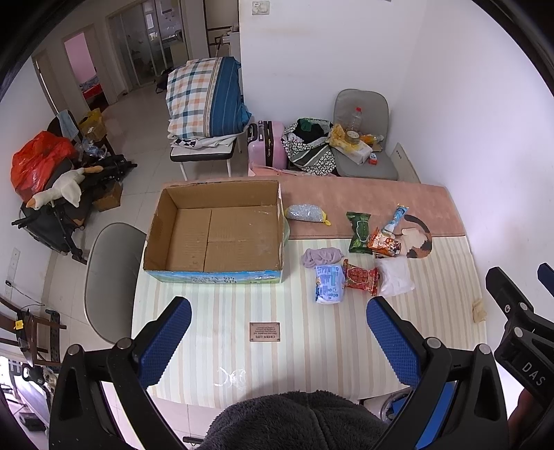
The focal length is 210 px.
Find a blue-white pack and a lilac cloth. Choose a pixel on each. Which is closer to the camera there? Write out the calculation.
Blue-white pack: pixel (328, 284), depth ≈ 54.7 cm
Lilac cloth: pixel (321, 257), depth ≈ 61.8 cm
Depths: 54.7 < 61.8
Closer: blue-white pack
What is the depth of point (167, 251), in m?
0.591
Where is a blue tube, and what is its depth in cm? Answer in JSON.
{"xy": [395, 217], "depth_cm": 68.1}
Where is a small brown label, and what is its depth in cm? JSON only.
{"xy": [264, 331], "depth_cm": 51.4}
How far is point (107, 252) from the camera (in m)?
0.461
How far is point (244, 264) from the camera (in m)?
0.595
